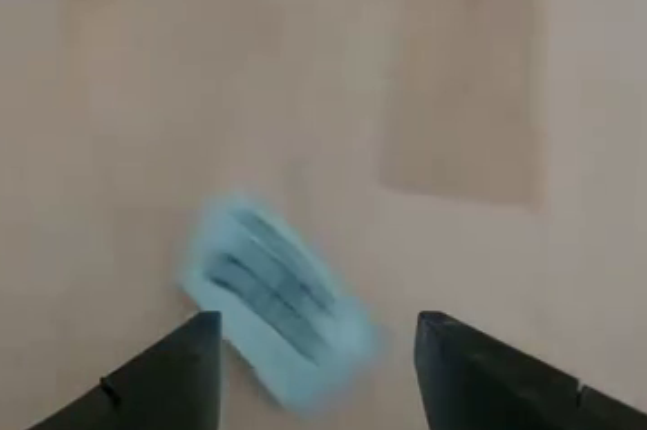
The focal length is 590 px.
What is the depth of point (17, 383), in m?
0.130
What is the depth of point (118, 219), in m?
0.142
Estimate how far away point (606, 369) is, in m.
0.152
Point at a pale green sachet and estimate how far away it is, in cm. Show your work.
Location: (277, 289)
Edges: (201, 212), (345, 384)
Apparent size = sqrt((345 - 201)^2 + (384 - 212)^2) = 224 px
Real size ≈ 5.4 cm
Distance from the camera = focal length * real size / apparent size = 590 * 5.4 / 224 = 14.2 cm
